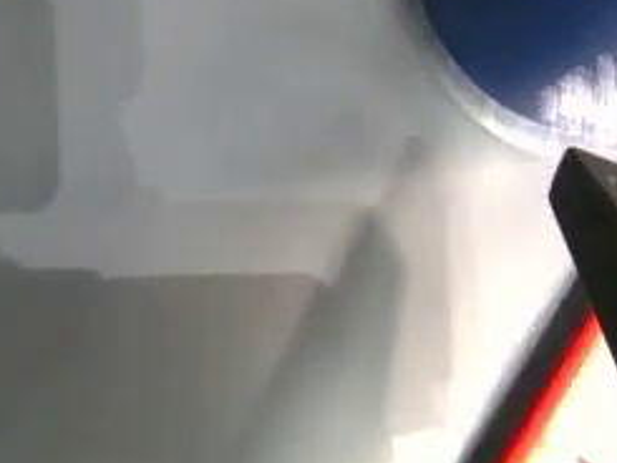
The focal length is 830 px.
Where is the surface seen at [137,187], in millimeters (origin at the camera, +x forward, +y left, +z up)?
(156, 33, 8)

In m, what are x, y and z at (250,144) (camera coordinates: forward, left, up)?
(0.163, 0.012, 0.017)

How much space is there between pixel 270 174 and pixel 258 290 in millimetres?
23

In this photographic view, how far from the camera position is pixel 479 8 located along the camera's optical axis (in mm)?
155

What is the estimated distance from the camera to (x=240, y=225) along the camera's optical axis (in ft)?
0.524

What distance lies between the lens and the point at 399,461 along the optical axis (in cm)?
16.0

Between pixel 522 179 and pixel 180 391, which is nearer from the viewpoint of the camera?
pixel 180 391

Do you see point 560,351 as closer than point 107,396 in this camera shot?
No

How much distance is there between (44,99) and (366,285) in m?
0.072

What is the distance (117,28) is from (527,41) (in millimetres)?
76

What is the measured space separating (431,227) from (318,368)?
36 mm

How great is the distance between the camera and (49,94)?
15.5 cm

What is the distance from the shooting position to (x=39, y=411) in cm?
14.4

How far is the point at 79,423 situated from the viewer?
0.478 ft

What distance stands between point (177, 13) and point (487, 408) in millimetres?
98

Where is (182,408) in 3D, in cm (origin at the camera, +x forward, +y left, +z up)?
(15.1, 2.4, -3.2)

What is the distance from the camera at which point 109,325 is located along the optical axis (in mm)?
150

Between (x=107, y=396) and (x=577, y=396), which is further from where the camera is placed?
(x=577, y=396)

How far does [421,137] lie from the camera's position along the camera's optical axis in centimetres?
17.2

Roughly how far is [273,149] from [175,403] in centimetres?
5.2

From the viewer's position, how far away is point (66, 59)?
15.7 centimetres
